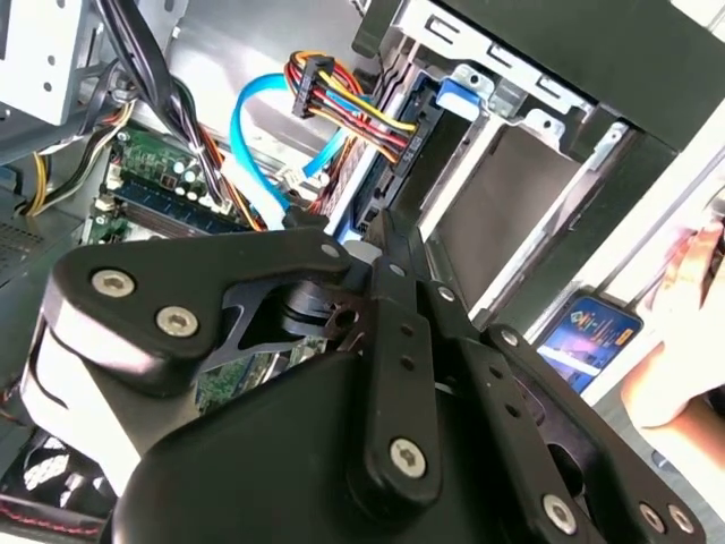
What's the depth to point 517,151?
Point 517,151 lies at roughly 283 mm from the camera.
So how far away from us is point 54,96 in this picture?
Point 54,96 sits 166 mm from the camera.
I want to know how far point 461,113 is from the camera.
From the lens, point 461,113 is about 173 mm away.
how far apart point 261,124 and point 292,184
A string stretched from point 261,124 to point 292,184 would measure 69 mm.
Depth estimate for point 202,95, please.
The camera is separated from point 202,95 by 320 mm.
